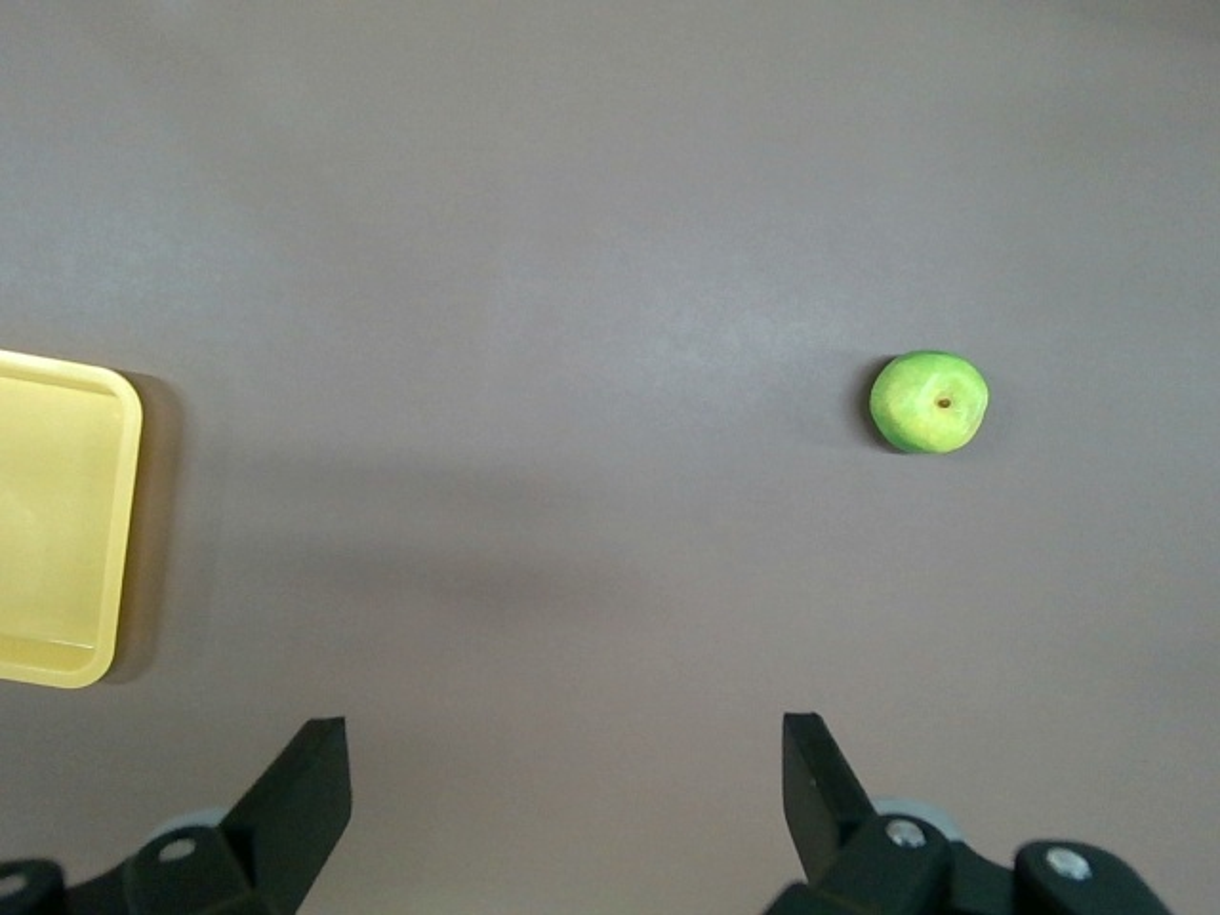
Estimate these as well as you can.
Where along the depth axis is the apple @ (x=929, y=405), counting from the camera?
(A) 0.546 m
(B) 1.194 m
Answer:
A
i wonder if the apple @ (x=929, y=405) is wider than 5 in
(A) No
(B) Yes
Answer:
A
